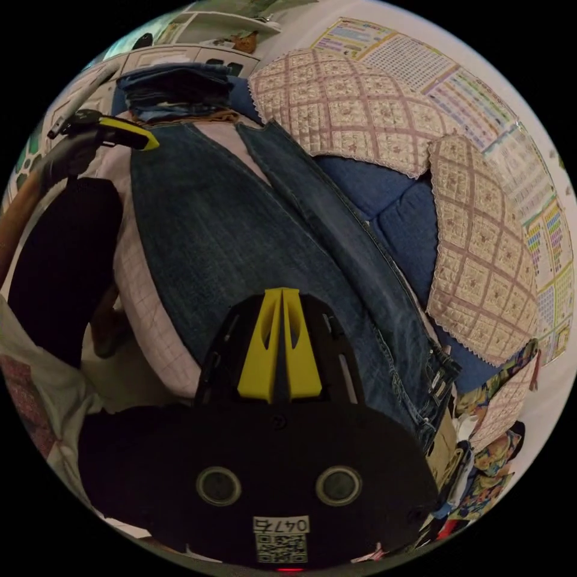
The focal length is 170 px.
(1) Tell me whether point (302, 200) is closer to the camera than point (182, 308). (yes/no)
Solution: No
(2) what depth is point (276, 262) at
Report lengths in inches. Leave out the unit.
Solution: 14.7
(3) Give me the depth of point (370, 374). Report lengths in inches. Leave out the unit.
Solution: 14.9
